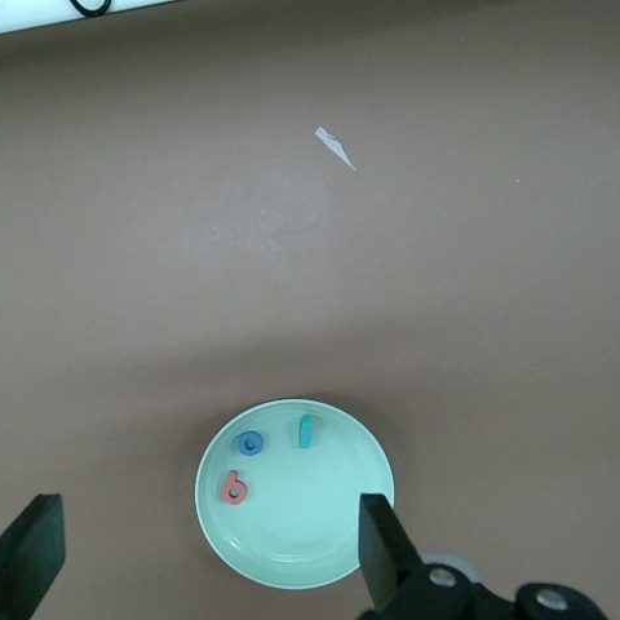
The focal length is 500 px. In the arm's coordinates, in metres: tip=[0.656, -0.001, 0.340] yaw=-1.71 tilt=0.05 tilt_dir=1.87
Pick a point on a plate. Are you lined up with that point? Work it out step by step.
Plate: at (310, 523)
Where the gripper would land: (249, 339)
Offset right in the image ≈ 0.059 m
Offset up in the image ≈ -0.194 m
Image right, in the arm's axes = (cos(yaw), sin(yaw)) = (cos(-1.71), sin(-1.71)) = (-0.139, -0.990)
Image up, in the arm's axes = (-sin(yaw), cos(yaw)) = (0.990, -0.139)
Move = offset right × image right + offset up × image up = 0.059 × (-0.139, -0.990) + (-0.194) × (0.990, -0.139) = (-0.200, -0.031) m
Target = tip + move = (0.656, -0.001) + (-0.200, -0.031) = (0.456, -0.032) m
Length of the move = √((-0.200)² + (-0.031)²) = 0.202 m
Lined up (within 0.02 m)? 0.202 ≥ 0.02, so no
